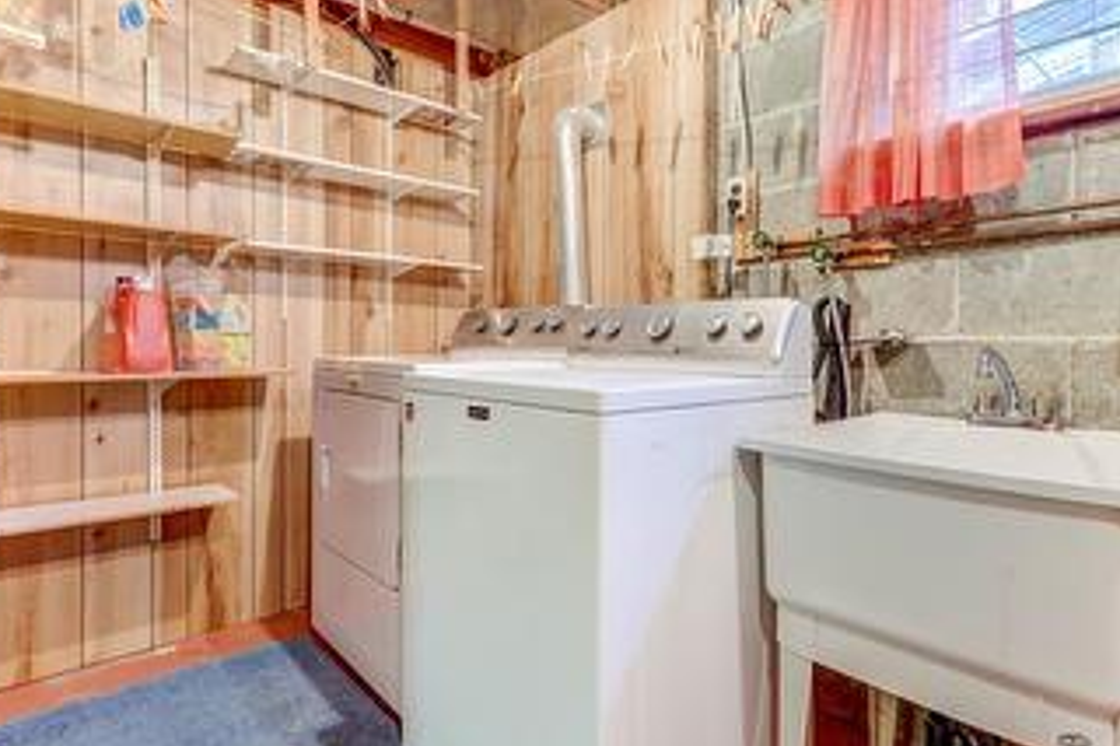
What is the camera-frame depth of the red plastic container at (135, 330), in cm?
194.3
